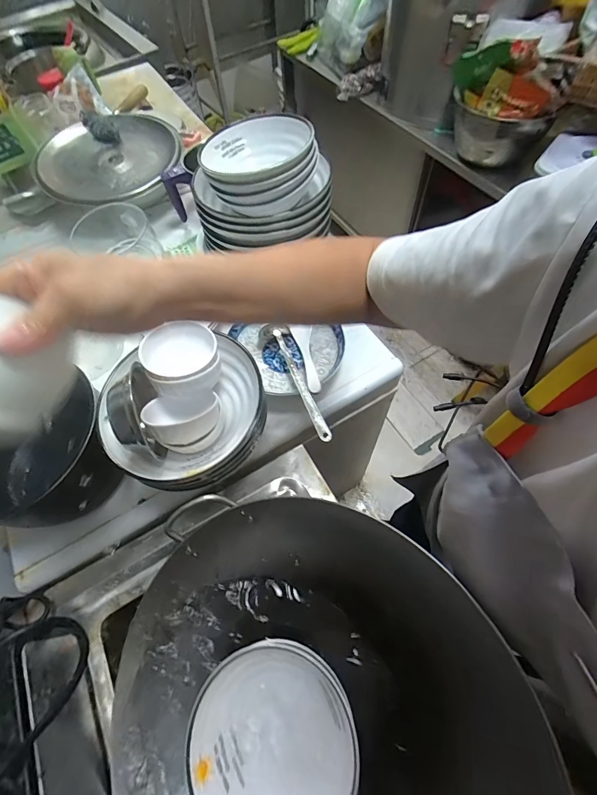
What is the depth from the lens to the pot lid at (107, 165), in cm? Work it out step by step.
Edge pixels: (35, 158), (179, 160)
Real span across the view ~ 35.3 cm
Span in the image = sqrt((179 - 35)**2 + (160 - 158)**2) = 144 px
Focal length ~ 350 px
Distance = focal length * real span / span in the image = 350 * 35.3 / 144 = 85.8 cm
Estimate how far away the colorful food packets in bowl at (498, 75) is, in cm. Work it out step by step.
Edge pixels: (454, 86), (552, 86)
Real span across the view ~ 22.5 cm
Span in the image = 552 - 454 = 98 px
Distance = focal length * real span / span in the image = 350 * 22.5 / 98 = 80.4 cm
